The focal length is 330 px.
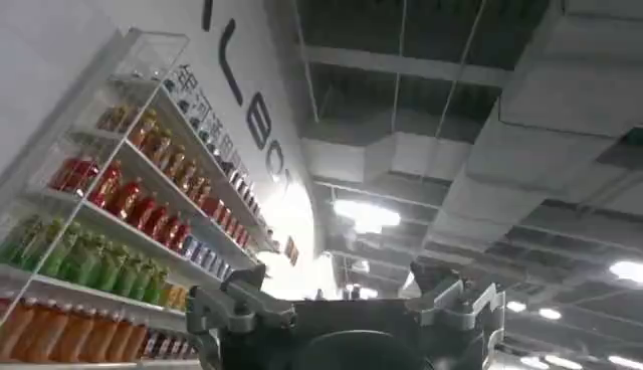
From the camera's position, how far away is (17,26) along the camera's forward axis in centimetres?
129.8

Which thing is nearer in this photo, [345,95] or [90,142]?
[90,142]

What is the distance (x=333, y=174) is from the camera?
5628mm

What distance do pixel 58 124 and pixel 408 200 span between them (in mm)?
5008

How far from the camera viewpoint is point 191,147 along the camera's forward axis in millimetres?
2042

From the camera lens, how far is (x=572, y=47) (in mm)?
2401

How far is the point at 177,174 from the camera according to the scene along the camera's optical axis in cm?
194.2

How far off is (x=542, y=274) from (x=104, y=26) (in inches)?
309.93

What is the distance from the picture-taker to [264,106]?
142.61 inches

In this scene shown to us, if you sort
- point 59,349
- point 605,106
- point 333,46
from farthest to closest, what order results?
point 333,46 > point 605,106 > point 59,349

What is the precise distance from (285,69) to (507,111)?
2439mm

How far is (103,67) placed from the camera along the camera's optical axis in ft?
5.346

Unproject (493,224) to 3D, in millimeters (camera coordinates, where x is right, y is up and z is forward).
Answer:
(2605, -511, 5125)

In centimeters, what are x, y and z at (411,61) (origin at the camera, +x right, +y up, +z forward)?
(95.3, 143.5, 367.5)

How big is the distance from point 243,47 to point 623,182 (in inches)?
194.83

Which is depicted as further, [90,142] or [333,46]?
[333,46]

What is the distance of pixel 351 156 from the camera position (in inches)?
195.25

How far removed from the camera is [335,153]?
5.008m

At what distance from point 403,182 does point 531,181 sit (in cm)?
222.5

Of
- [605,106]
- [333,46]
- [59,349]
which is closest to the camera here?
[59,349]

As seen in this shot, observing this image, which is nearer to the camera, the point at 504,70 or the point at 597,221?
the point at 504,70

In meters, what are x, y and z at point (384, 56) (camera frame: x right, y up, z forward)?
(0.659, 1.506, 3.716)

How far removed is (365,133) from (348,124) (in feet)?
1.025
